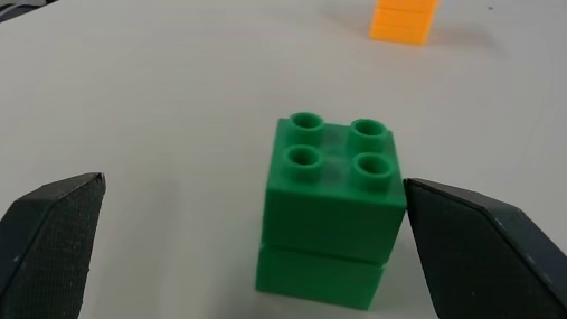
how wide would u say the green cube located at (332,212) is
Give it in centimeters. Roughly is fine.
3
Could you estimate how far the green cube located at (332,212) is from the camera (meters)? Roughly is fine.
0.10
